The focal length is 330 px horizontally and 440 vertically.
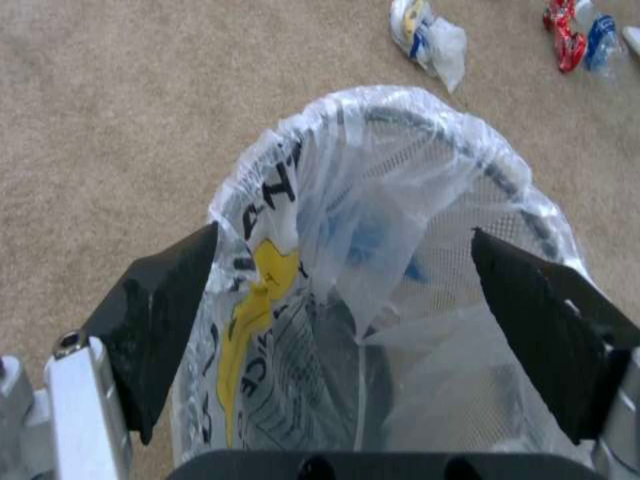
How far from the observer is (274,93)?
0.534 meters

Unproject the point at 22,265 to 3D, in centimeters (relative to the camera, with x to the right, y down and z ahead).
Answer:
(-35.2, 2.0, 37.8)

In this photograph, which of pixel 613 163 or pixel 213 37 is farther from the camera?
pixel 613 163

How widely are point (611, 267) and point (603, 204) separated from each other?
0.324ft

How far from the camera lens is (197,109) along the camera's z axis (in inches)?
19.42

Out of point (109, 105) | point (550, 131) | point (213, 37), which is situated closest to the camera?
point (109, 105)

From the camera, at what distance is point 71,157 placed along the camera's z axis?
0.425 meters

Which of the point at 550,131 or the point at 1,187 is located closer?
the point at 1,187

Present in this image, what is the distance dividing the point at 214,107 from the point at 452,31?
425 millimetres

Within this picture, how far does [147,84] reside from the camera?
0.484 meters

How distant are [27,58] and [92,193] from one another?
0.639 ft

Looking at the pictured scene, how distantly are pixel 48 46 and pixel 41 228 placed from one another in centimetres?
21.9

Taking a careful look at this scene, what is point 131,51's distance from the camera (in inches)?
19.37

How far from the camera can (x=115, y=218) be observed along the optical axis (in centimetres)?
41.5

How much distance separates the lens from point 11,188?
0.402 metres

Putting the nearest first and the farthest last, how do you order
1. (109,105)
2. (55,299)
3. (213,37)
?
(55,299), (109,105), (213,37)

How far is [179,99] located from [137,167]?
0.106m

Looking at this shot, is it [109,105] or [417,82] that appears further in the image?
[417,82]

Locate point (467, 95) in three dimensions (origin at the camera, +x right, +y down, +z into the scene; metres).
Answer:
(0.284, -0.212, 0.621)

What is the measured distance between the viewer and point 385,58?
23.88 inches

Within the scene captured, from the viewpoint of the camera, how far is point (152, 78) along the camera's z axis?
489mm

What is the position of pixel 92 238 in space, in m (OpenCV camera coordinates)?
(-0.285, -0.004, 0.402)

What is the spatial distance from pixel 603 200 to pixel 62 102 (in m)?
0.925
